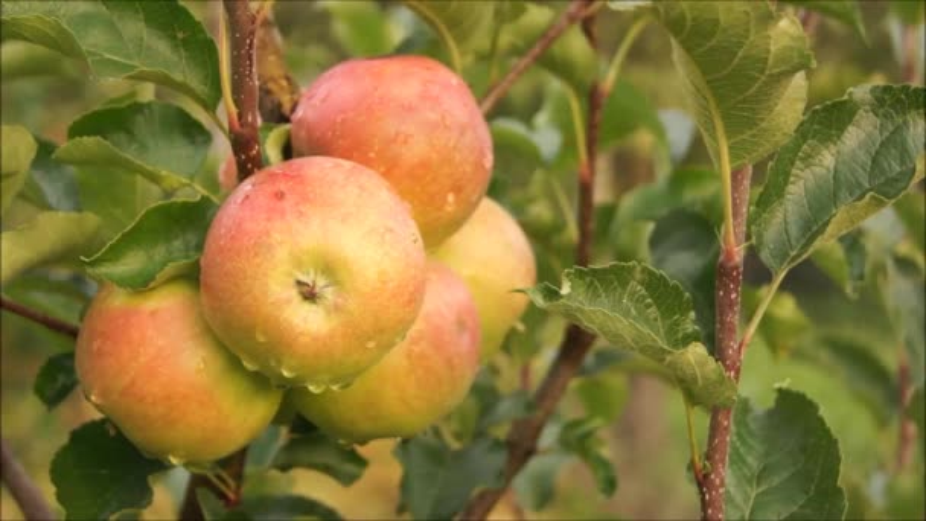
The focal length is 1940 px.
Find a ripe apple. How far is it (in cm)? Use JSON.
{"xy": [312, 270], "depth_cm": 61.7}
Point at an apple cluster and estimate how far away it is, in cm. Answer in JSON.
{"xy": [328, 281], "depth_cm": 61.6}
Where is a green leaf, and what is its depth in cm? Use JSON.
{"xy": [641, 322], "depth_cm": 63.4}
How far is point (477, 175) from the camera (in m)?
0.698
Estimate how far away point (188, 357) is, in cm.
65.2
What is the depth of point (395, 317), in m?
0.625
